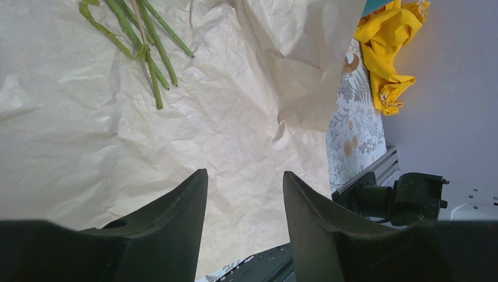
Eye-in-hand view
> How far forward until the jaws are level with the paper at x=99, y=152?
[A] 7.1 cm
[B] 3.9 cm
[B]
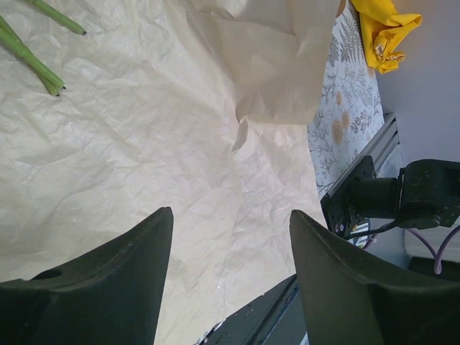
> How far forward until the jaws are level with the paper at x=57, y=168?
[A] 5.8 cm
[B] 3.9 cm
[B]
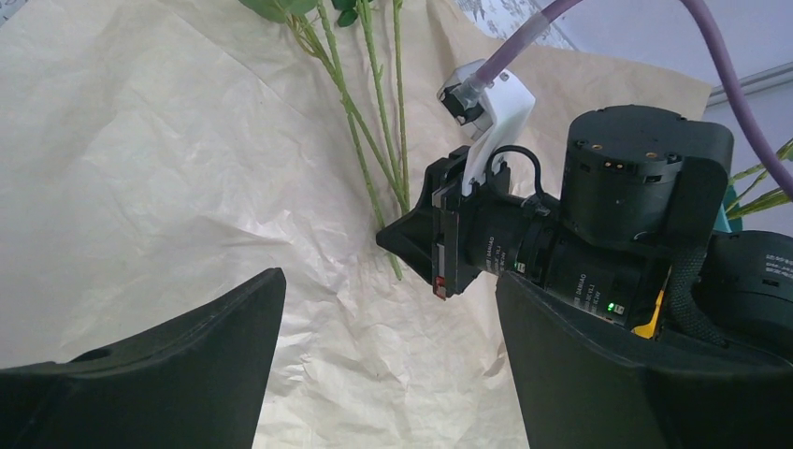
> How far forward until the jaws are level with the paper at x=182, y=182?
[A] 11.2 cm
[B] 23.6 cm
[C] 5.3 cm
[A]
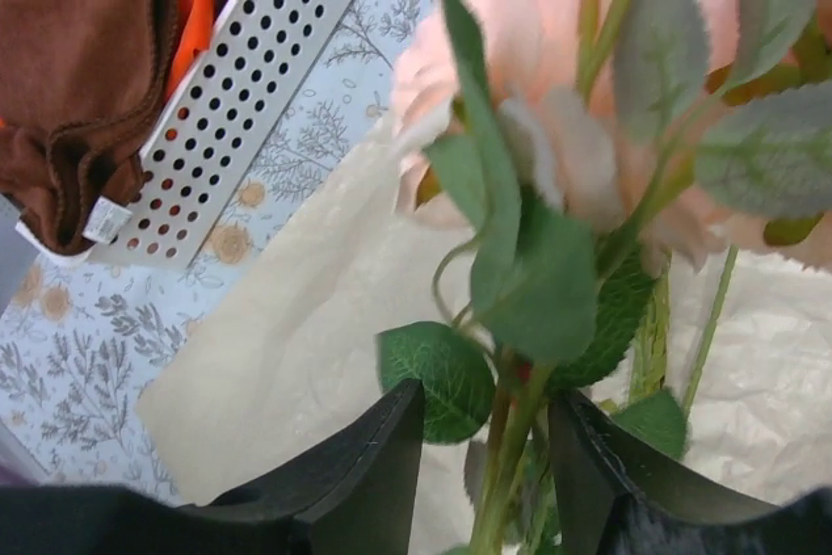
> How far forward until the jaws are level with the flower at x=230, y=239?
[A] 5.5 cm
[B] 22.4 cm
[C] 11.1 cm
[B]
